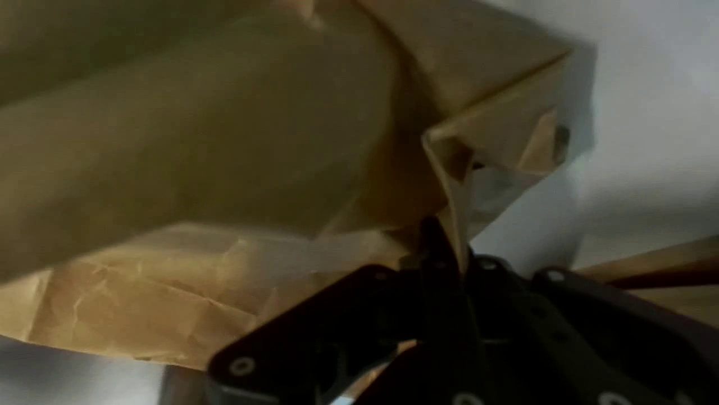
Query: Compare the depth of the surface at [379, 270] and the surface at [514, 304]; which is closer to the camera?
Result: the surface at [514, 304]
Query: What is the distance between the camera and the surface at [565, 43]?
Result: approx. 13cm
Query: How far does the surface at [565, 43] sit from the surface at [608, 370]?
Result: approx. 10cm
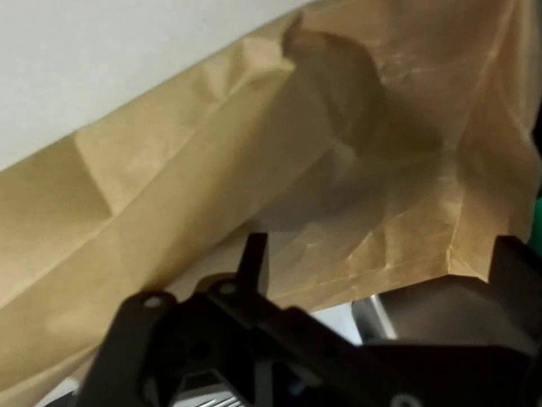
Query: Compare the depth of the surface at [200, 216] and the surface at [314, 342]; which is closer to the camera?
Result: the surface at [314, 342]
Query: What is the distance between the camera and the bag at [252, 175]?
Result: approx. 15cm
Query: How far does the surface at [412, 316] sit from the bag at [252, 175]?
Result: approx. 17cm
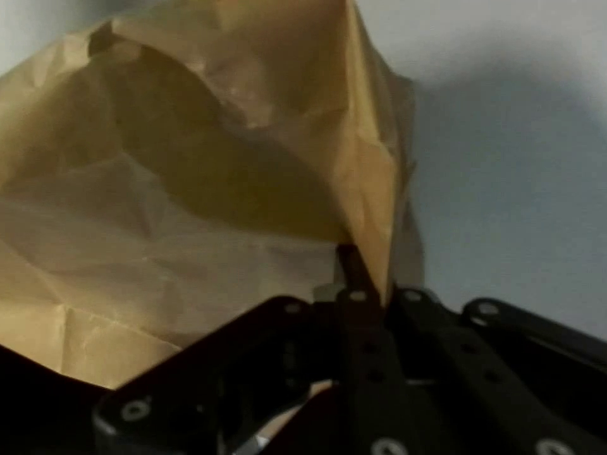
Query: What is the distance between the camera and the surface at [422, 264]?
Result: approx. 20cm
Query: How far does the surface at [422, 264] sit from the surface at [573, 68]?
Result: approx. 9cm
